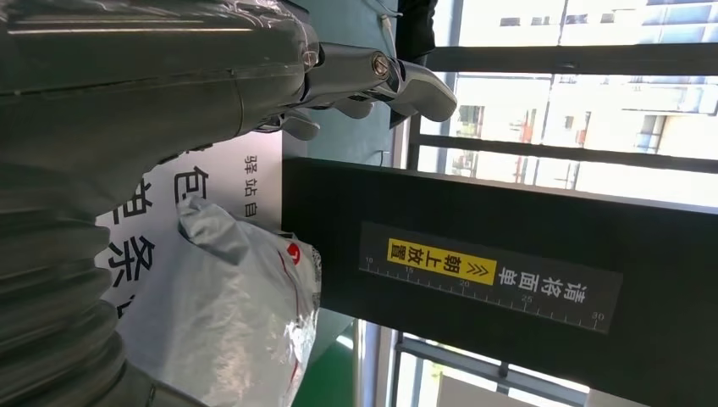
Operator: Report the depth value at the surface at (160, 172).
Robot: 228 mm
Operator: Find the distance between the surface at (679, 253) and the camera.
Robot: 233 mm
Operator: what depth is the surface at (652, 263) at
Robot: 240 mm
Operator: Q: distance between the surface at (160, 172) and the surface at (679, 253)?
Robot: 335 mm
